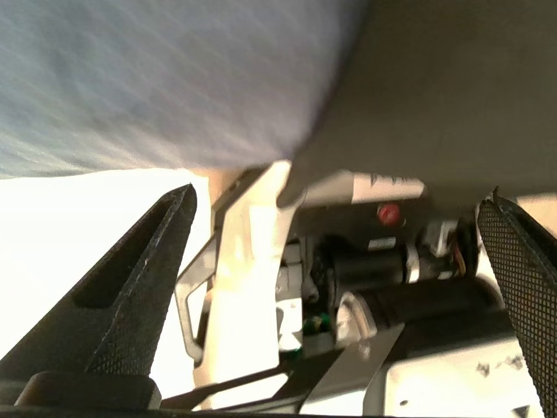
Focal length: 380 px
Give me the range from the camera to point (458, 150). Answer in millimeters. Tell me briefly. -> Seen from the camera, point (458, 150) lies at a depth of 162 mm.
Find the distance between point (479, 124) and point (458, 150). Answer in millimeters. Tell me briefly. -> Point (479, 124) and point (458, 150) sit about 17 mm from each other.
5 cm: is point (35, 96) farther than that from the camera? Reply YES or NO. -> YES
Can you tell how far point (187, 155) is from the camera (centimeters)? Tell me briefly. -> Along the camera's viewing axis, point (187, 155) is 16.3 cm out.
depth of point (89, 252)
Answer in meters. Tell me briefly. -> Point (89, 252) sits 0.726 m from the camera.
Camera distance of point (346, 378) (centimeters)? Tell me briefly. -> Seen from the camera, point (346, 378) lies at a depth of 28.7 cm.
